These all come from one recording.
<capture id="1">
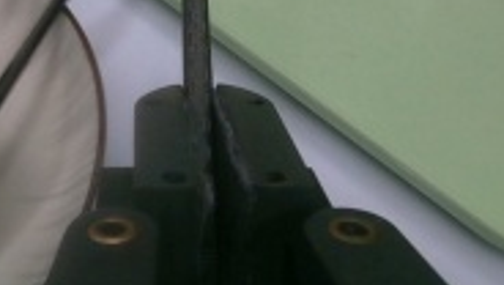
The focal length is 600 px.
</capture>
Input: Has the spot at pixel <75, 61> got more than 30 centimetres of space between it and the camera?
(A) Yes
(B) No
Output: (B) No
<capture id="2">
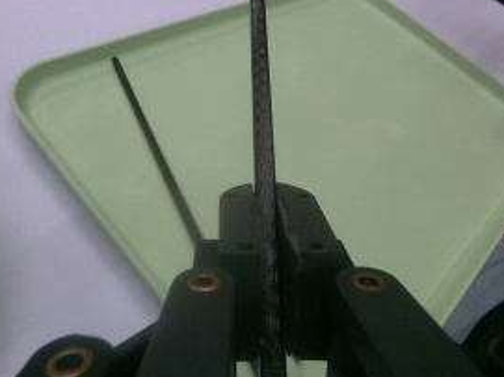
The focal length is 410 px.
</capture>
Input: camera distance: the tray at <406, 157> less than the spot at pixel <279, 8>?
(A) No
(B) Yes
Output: (B) Yes
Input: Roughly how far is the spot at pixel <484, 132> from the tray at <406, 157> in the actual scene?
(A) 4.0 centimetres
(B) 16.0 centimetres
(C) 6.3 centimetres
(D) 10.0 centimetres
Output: (D) 10.0 centimetres
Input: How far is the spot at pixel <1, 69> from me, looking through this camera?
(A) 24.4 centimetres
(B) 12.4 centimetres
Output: (A) 24.4 centimetres
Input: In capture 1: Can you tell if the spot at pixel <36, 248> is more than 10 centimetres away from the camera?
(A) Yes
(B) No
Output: (A) Yes
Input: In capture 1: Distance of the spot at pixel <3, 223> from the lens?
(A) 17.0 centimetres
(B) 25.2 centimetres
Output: (A) 17.0 centimetres
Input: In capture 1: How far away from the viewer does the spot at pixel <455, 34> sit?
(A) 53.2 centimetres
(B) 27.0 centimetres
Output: (B) 27.0 centimetres
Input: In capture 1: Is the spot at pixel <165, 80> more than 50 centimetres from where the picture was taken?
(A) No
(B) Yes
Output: (A) No
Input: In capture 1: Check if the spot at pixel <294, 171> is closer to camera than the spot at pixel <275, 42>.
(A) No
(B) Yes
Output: (B) Yes
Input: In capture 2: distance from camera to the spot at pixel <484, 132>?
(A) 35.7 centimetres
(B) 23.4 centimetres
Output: (A) 35.7 centimetres
